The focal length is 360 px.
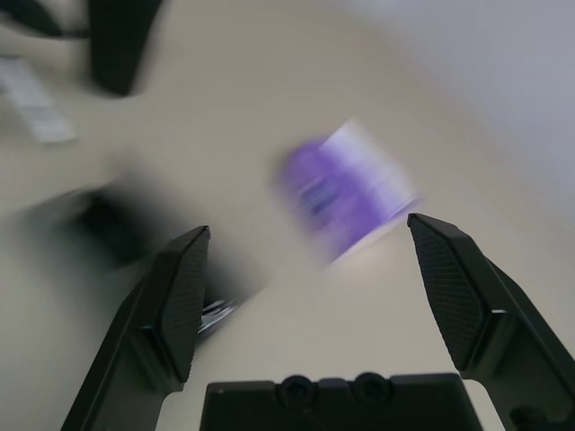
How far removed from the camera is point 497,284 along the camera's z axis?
0.268 feet

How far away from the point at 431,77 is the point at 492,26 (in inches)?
7.19

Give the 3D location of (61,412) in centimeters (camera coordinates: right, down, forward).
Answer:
(-12.8, 11.5, 20.3)

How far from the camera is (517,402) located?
0.241ft

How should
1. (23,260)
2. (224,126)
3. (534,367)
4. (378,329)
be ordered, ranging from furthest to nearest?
(224,126)
(378,329)
(23,260)
(534,367)

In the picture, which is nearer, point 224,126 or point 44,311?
point 44,311

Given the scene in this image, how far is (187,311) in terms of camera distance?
10.1 cm

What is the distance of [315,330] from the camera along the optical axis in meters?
0.32

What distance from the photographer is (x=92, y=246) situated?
0.877ft

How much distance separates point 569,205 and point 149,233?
1.05 m

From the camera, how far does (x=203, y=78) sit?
465 mm

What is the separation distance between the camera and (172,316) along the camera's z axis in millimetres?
89

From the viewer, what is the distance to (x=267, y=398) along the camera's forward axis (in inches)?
2.35

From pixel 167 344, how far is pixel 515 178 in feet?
3.19

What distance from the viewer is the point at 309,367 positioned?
294 millimetres

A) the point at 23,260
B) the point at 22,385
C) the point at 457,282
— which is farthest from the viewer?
the point at 23,260

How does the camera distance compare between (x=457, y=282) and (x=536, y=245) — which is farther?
(x=536, y=245)

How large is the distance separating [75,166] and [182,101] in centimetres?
16.1

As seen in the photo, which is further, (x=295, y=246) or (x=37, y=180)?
(x=295, y=246)

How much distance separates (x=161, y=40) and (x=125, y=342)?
48.9 centimetres

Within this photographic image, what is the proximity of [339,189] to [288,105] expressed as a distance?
0.23 m

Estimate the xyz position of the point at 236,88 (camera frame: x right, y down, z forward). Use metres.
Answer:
(-0.063, -0.175, 0.489)

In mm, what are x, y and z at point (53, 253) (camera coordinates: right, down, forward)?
(-165, 28, 252)
